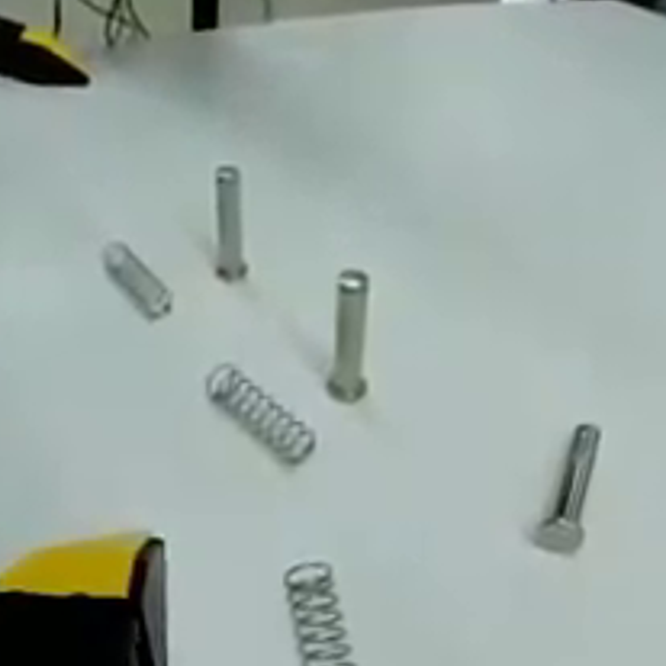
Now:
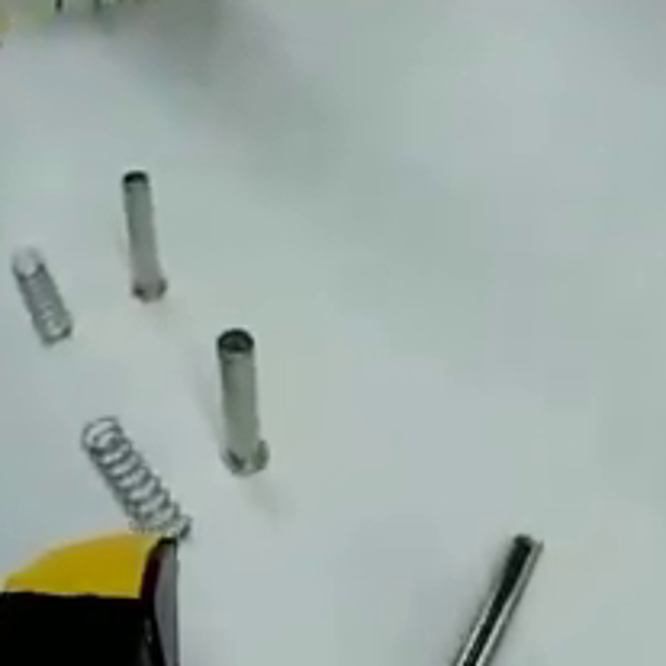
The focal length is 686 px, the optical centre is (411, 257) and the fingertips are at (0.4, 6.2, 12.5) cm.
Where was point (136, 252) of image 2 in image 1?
[223, 239]
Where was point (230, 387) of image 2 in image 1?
[342, 325]
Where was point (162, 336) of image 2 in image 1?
[252, 307]
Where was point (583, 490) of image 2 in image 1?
[617, 401]
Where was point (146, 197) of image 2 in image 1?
[235, 189]
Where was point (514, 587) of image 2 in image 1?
[585, 461]
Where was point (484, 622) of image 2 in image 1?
[569, 483]
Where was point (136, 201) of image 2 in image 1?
[226, 193]
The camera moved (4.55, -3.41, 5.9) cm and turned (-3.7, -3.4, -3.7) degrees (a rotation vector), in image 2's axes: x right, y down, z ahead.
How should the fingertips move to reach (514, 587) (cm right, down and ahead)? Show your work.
In image 1: (585, 461)
Lens distortion: too large to triangulate
Estimated depth ≈ 19.2 cm
Right of the camera ≈ 3.2 cm
Down from the camera ≈ 10.2 cm
Offset = (right, down, depth) - fingertips = (3.2, 10.2, 19.2) - (0.4, 6.2, 12.5) = (2.8, 4.0, 6.7) cm
Would the fingertips close on that exact spot? no
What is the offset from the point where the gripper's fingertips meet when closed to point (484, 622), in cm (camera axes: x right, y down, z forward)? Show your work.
In image 1: (569, 483)
Lens distortion: too large to triangulate
Estimated depth ≈ 18.2 cm
Right of the camera ≈ 2.2 cm
Down from the camera ≈ 10.8 cm
Offset = (right, down, depth) - fingertips = (2.2, 10.8, 18.2) - (0.4, 6.2, 12.5) = (1.8, 4.6, 5.7) cm
Would the fingertips close on that exact spot? no
